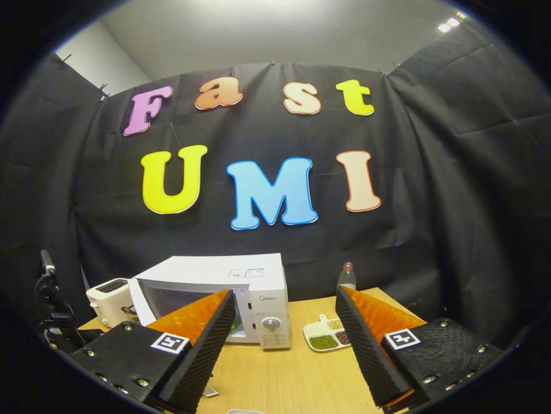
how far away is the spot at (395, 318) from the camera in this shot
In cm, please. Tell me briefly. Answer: The range from the camera to the spot at (395, 318) is 8.4 centimetres.
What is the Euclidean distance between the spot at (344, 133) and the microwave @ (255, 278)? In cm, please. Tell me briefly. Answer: The vector from the spot at (344, 133) to the microwave @ (255, 278) has a length of 75.6 centimetres.
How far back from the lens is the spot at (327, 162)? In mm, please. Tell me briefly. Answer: The spot at (327, 162) lies at roughly 796 millimetres from the camera.
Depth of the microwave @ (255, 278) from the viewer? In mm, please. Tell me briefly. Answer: From the viewpoint of this photo, the microwave @ (255, 278) is 445 millimetres away.
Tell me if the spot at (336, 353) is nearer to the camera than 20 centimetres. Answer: nope
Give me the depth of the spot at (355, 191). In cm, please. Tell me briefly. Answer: From where the picture was taken, the spot at (355, 191) is about 79.2 centimetres away.
